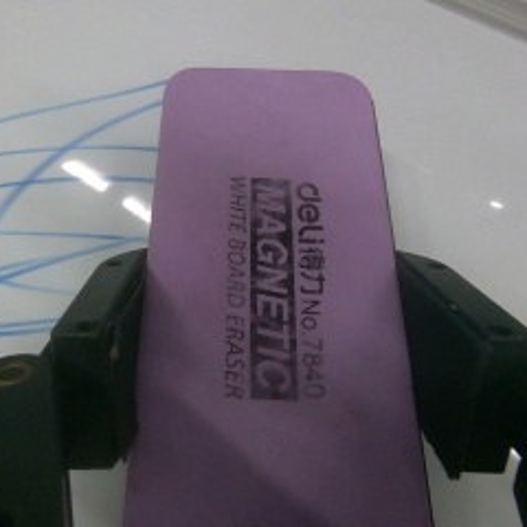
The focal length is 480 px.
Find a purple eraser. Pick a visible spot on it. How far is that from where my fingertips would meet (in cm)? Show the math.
Where the fingertips would meet: pixel (258, 291), depth ≈ 11.2 cm
Purple eraser: pixel (277, 444), depth ≈ 7.4 cm
Ahead = object depth - fingertip depth = 7.4 - 11.2 = -3.8 cm
Right of the fingertips ≈ 0.0 cm
Down from the fingertips ≈ 2.2 cm
Total distance = sqrt(ahead^2 + right^2 + down^2) = sqrt((-3.8)^2 + 0.0^2 + 2.2^2) = 4.4 cm
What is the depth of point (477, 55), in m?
0.16
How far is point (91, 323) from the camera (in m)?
0.07
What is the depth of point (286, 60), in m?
0.16
